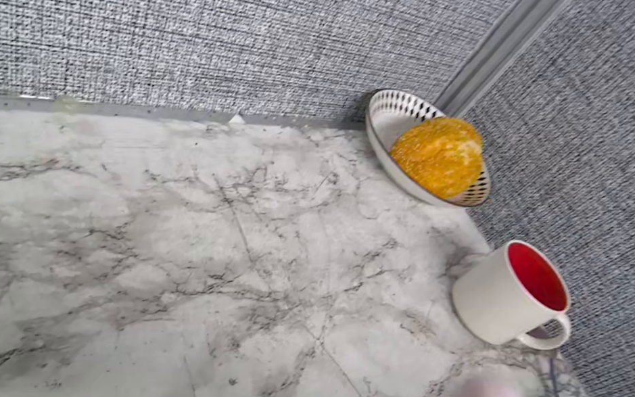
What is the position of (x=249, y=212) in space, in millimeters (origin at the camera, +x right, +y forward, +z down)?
(-71, 461, 15)

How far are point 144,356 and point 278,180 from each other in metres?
0.25

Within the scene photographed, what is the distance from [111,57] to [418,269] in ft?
1.31

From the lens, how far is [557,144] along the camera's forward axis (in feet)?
2.29

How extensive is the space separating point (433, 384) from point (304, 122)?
13.71 inches

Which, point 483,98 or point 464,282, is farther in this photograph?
point 483,98

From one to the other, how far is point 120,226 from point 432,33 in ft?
1.63

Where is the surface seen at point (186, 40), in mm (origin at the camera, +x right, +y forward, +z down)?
(-141, 485, -155)

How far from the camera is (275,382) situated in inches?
14.09

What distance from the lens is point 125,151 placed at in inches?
16.53

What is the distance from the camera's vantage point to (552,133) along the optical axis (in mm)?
704

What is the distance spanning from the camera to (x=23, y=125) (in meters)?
0.37

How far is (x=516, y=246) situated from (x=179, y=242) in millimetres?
358

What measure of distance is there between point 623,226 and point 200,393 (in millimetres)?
564

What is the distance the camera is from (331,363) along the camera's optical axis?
401 mm

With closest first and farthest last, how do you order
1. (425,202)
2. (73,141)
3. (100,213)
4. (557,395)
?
(100,213) → (73,141) → (557,395) → (425,202)

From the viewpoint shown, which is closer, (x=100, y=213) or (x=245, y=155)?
(x=100, y=213)

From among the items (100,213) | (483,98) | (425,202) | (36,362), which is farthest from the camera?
(483,98)

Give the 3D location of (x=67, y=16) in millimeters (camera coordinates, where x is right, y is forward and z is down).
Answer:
(-229, 401, -156)

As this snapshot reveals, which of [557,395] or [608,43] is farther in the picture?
[608,43]

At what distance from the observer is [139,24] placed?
1.458 ft

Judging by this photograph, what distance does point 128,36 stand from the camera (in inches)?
17.47

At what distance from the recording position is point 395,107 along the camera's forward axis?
71.9cm
